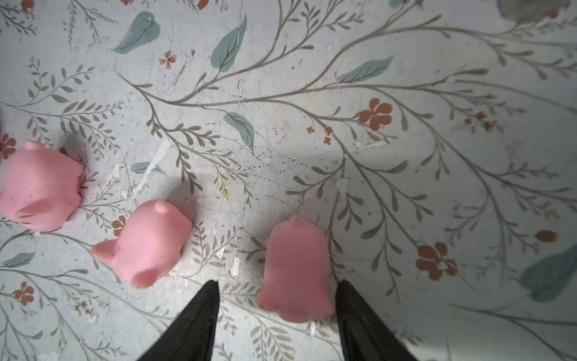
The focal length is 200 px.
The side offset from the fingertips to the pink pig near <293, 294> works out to 0.7cm right.
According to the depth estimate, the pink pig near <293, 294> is 8.5cm from the camera.
